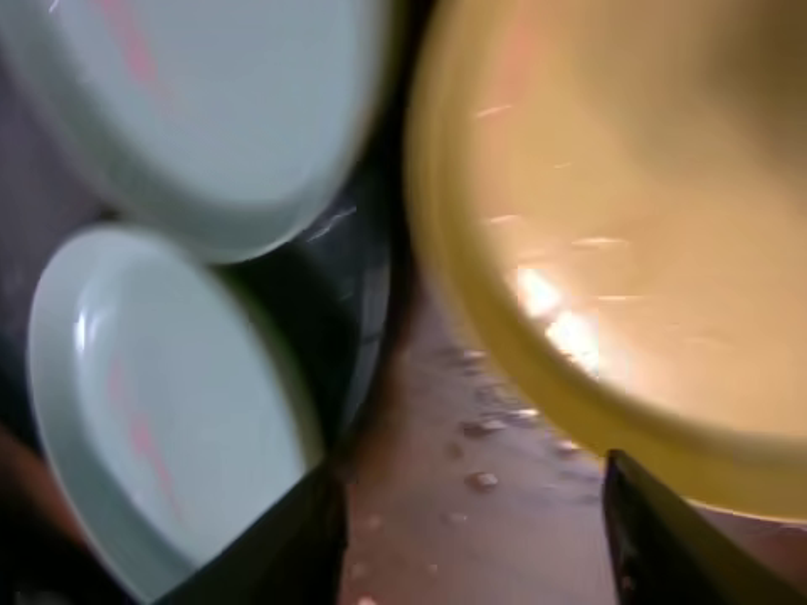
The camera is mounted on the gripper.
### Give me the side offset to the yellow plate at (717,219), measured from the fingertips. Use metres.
right 0.069 m

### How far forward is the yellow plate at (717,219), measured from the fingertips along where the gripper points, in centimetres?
7.1 cm

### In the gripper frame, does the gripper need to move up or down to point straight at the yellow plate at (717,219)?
up

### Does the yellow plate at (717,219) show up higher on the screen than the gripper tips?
yes

